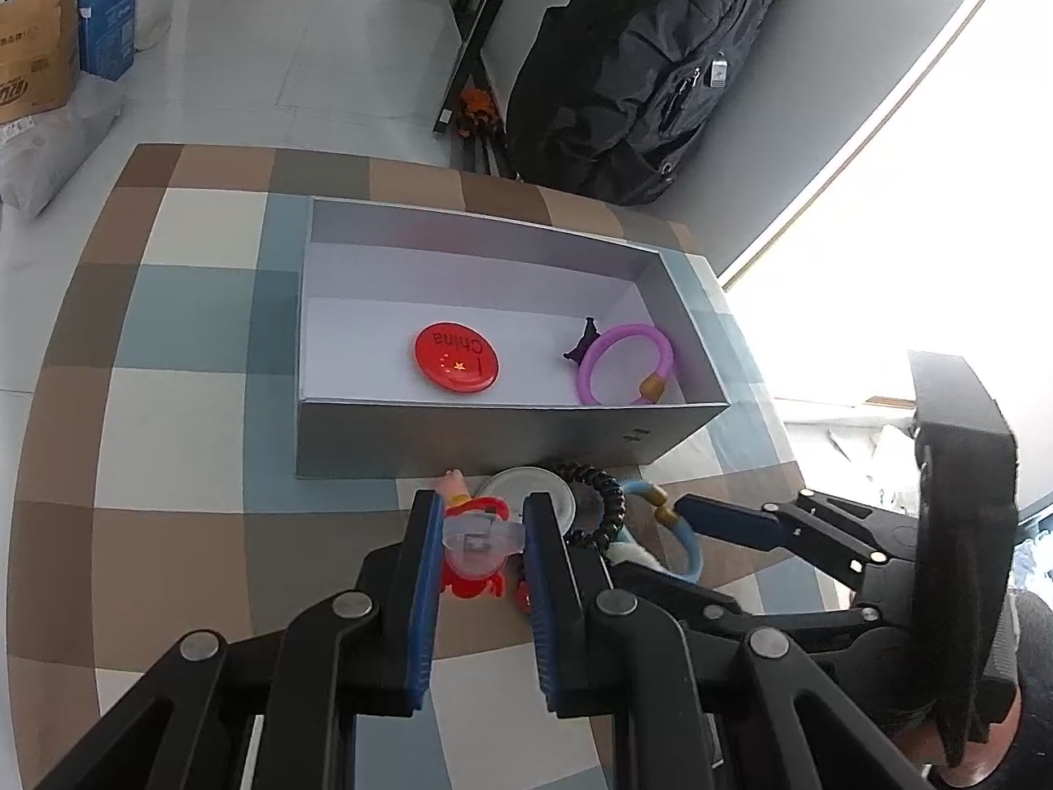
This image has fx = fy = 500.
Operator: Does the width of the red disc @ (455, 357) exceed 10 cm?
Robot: No.
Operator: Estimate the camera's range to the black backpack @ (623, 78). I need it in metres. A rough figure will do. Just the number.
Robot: 0.43
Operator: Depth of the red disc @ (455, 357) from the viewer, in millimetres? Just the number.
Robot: 239
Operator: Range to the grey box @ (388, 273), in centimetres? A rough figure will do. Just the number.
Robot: 23
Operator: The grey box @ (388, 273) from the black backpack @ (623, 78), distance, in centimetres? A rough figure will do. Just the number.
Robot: 38
